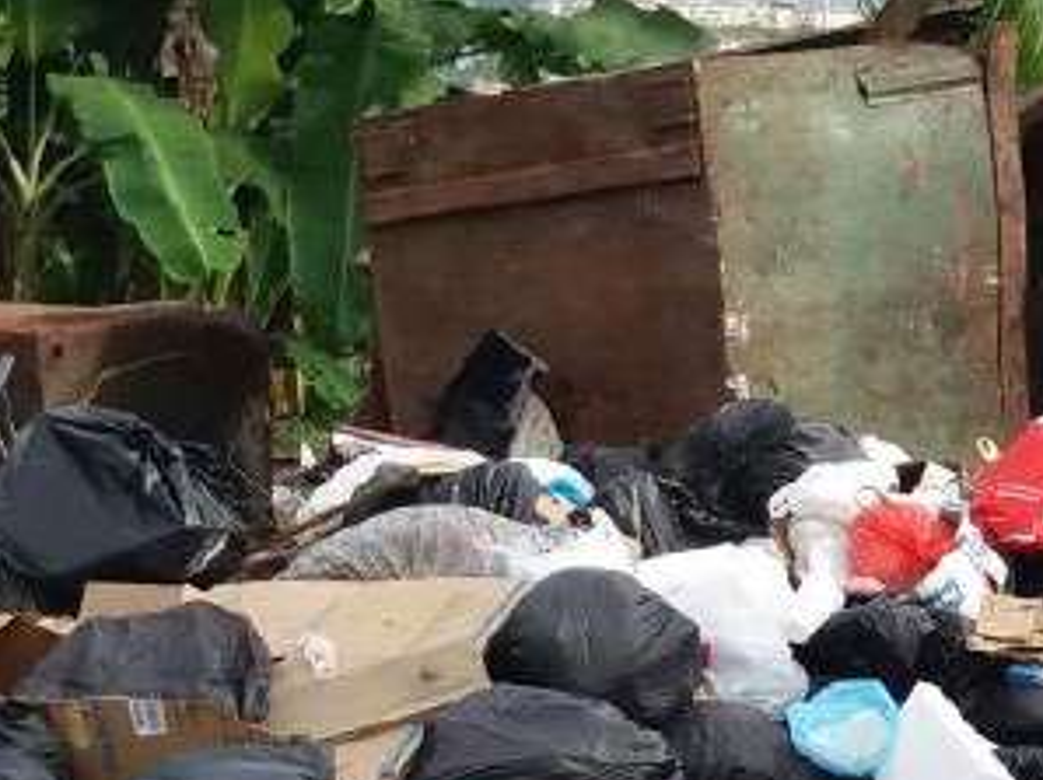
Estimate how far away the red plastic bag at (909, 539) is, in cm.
639.5
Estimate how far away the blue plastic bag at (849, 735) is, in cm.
555.1
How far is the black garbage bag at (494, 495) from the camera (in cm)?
656.6
